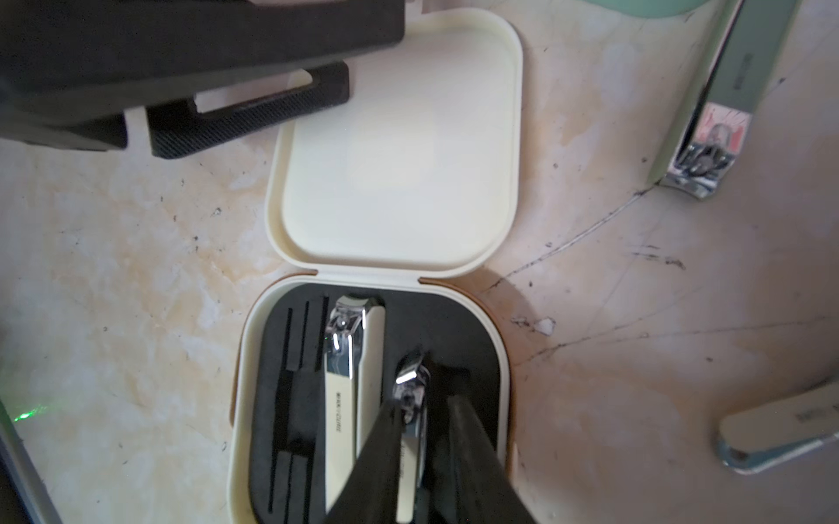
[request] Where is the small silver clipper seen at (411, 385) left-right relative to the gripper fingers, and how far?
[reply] Left 0.3 centimeters.
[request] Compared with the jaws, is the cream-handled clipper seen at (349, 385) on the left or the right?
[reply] Left.
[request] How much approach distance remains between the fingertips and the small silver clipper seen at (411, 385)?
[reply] 1.1 centimeters.
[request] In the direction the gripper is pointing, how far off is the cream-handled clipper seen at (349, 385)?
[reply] 1.3 centimeters.
